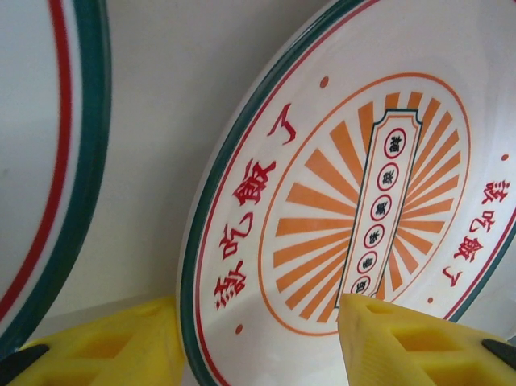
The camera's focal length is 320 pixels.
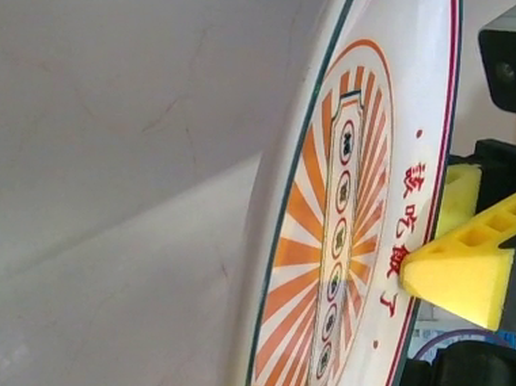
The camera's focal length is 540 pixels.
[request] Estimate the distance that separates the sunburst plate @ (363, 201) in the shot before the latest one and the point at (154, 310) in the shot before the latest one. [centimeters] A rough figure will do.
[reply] Approximately 8 cm.
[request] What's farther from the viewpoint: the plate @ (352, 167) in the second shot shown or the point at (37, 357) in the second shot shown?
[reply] The point at (37, 357) in the second shot shown.
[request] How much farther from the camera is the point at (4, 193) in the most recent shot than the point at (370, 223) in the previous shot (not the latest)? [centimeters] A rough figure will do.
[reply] 7 cm.
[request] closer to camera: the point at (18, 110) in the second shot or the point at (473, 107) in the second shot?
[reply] The point at (18, 110) in the second shot.
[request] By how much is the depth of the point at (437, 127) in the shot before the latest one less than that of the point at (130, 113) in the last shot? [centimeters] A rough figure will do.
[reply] 14 cm.
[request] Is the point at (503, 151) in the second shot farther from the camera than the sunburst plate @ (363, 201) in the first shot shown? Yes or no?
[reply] Yes.
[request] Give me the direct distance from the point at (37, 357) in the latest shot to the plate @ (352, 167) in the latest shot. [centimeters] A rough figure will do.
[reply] Approximately 15 cm.
